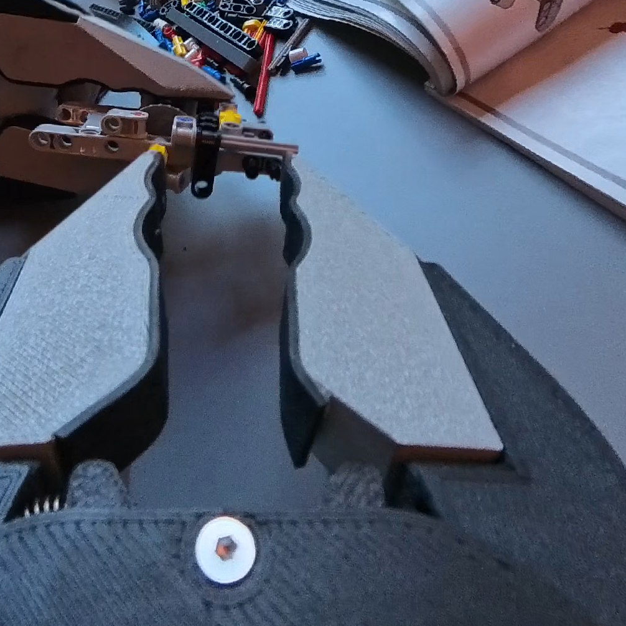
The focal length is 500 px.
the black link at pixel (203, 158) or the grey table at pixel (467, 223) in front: The black link.
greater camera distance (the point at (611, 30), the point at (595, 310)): The point at (611, 30).
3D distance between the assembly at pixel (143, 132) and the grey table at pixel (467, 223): 4 inches.
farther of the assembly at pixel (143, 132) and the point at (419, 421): The assembly at pixel (143, 132).
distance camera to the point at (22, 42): 6 inches.
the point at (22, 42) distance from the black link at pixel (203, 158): 4 inches.
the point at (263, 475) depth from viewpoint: 7 inches.
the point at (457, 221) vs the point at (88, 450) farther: The point at (457, 221).
